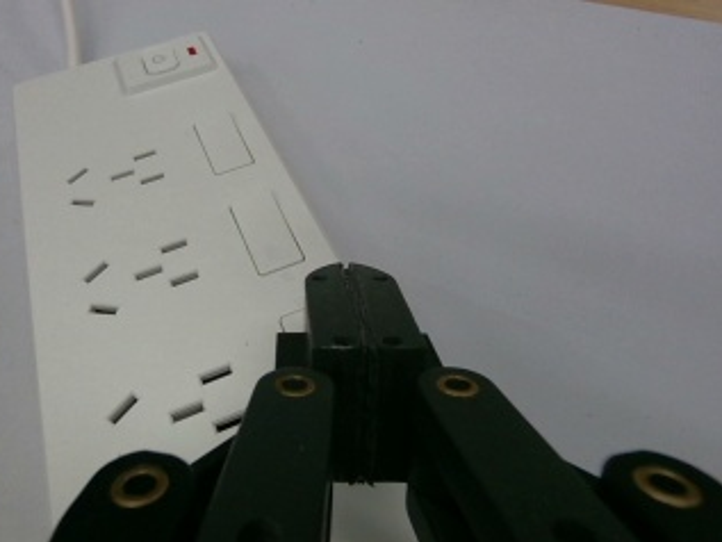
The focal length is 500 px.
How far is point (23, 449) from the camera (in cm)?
13.8
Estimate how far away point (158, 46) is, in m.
0.206
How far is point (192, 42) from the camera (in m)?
0.204
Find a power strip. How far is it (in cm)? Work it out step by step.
Position in the image: (176, 242)
Edges: (29, 286), (333, 257)
Span in the image = √((333 − 29)² + (286 − 257)²) = 305 px
Physical span ≈ 8.7 cm
Depth = focal length × physical span ÷ span in the image = 500 × 8.7 ÷ 305 = 14.3 cm
